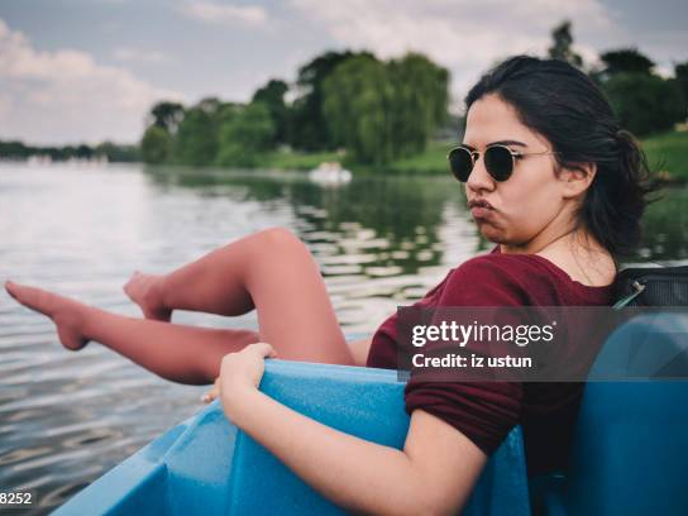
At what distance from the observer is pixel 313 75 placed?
77.9 meters

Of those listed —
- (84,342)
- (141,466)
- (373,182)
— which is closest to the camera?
(141,466)

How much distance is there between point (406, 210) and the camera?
16529 millimetres

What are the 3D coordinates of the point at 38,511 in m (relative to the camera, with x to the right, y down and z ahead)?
(-1.12, 0.93, 2.37)

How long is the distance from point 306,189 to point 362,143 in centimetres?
1260

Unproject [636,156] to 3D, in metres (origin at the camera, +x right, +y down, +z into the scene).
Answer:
(0.66, -0.23, 1.49)

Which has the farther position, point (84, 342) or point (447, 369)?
point (84, 342)

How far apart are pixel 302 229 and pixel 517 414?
433 inches

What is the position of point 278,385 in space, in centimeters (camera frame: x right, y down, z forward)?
(-12, 24, 124)

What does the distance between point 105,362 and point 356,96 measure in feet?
125

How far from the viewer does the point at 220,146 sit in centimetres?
7604

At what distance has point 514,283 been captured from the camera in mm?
1177

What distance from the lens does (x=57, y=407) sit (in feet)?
10.9

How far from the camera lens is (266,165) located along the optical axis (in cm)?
6813

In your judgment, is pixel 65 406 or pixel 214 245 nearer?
pixel 65 406

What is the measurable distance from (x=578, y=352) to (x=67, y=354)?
369 centimetres

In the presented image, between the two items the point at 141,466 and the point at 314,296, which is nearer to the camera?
the point at 141,466

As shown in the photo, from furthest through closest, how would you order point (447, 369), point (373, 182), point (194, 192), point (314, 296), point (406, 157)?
point (406, 157), point (373, 182), point (194, 192), point (314, 296), point (447, 369)

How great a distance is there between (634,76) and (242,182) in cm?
3293

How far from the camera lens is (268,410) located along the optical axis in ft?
3.72

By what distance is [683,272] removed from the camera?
1.28 m

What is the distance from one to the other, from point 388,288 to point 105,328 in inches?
166

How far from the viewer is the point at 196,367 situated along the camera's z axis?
236cm
